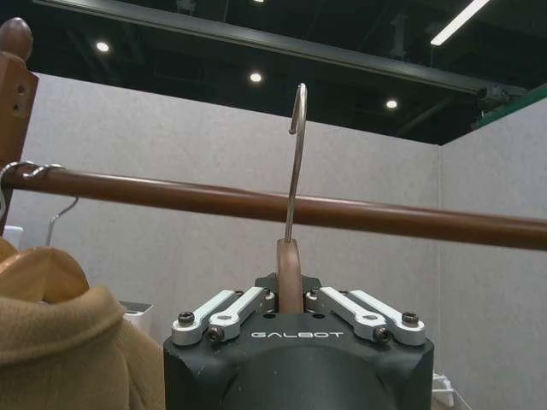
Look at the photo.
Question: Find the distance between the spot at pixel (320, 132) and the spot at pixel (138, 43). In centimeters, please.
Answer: 354.4 cm.

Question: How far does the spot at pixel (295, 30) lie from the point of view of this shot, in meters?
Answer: 4.503 m.

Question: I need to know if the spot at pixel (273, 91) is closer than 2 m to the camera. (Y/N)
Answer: N.

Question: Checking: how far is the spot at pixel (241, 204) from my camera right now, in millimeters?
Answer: 270 mm.

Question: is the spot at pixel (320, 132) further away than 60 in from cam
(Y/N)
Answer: Y.

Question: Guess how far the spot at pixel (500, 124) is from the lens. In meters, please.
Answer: 1.659 m.

